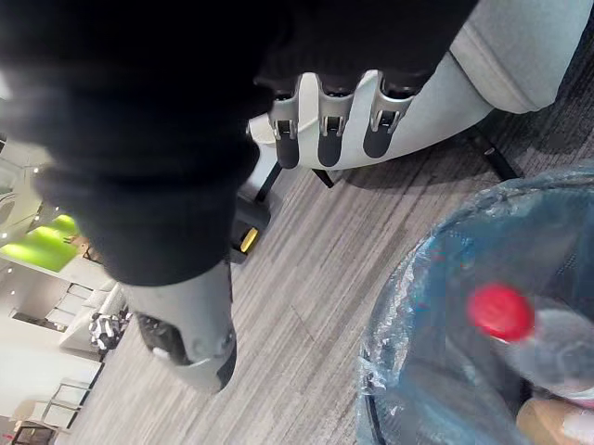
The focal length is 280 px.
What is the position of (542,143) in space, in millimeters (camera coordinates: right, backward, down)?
(412, -452, -142)

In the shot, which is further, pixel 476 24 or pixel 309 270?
pixel 309 270

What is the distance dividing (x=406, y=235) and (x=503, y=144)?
235 millimetres

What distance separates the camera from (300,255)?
3.050 feet

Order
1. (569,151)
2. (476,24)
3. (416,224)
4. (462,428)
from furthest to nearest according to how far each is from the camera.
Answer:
(416,224) → (569,151) → (476,24) → (462,428)

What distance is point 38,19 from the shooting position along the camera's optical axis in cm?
4.5

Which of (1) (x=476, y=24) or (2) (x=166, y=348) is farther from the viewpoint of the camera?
(1) (x=476, y=24)

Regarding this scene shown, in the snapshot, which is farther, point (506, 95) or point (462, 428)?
point (506, 95)

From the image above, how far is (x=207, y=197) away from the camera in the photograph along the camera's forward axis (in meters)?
0.052

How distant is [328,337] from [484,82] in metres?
0.548

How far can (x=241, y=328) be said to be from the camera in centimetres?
100.9

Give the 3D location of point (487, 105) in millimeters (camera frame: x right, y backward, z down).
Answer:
(267, -376, -168)

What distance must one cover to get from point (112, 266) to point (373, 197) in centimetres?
74.4

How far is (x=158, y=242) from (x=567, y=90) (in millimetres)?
668

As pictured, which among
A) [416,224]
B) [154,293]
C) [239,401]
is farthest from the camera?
[239,401]

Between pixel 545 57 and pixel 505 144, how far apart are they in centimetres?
23.9

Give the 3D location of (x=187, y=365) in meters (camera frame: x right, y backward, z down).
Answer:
(-0.038, -0.107, 0.051)

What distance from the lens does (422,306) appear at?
214 mm

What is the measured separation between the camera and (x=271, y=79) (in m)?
0.054

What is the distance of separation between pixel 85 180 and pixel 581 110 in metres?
0.636

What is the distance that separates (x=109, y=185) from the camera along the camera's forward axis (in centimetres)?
4.5

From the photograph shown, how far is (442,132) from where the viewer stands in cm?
42.8

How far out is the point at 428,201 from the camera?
1.948ft
